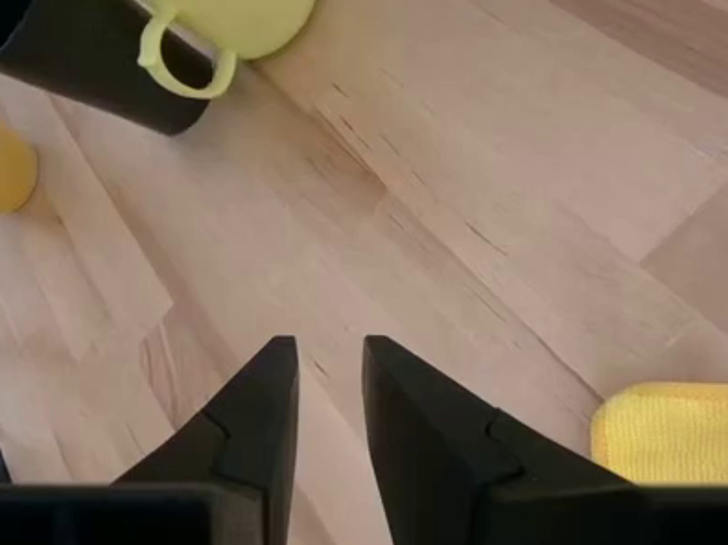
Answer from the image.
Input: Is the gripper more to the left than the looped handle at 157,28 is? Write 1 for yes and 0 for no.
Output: 0
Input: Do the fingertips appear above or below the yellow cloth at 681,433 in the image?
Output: above
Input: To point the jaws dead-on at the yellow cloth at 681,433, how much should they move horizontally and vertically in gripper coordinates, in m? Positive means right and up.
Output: 0.13, -0.08
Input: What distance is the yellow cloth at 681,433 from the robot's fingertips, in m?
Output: 0.17
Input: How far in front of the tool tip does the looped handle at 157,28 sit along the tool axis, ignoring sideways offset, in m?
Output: 0.23
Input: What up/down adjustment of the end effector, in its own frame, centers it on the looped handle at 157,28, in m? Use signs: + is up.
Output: 0.06
